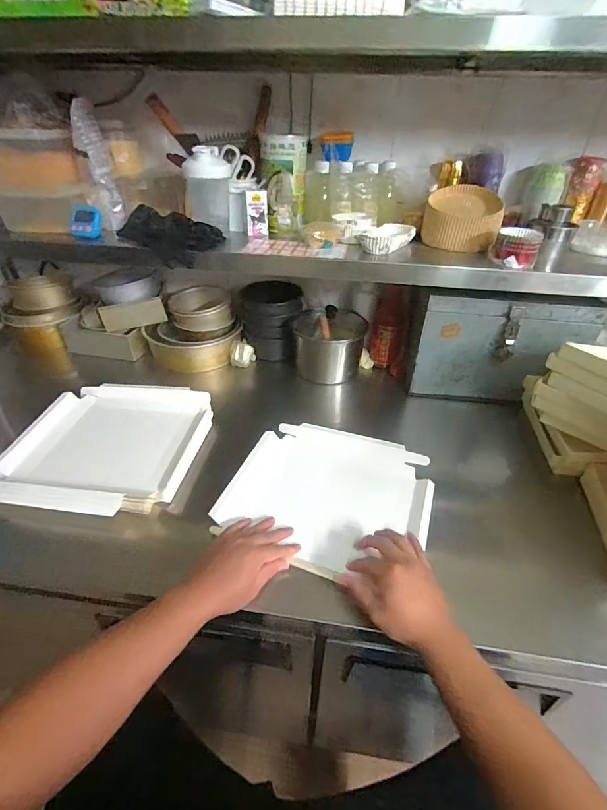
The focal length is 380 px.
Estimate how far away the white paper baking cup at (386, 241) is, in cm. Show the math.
Edges: (359, 244), (416, 228)
Real size ≈ 12.0 cm
Apparent size = √((416 - 359)² + (244 - 228)²) = 59 px
Distance from the camera = focal length · real size / apparent size = 380 · 12.0 / 59 = 77.3 cm
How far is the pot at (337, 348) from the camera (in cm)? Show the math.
Edges: (330, 305), (330, 385)
Real size ≈ 21.3 cm
Apparent size = 385 - 305 = 80 px
Distance from the camera = focal length · real size / apparent size = 380 · 21.3 / 80 = 101.2 cm
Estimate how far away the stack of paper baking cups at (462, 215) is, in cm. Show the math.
Edges: (422, 218), (503, 217)
Real size ≈ 16.6 cm
Apparent size = √((503 - 422)² + (218 - 217)²) = 81 px
Distance from the camera = focal length · real size / apparent size = 380 · 16.6 / 81 = 77.9 cm
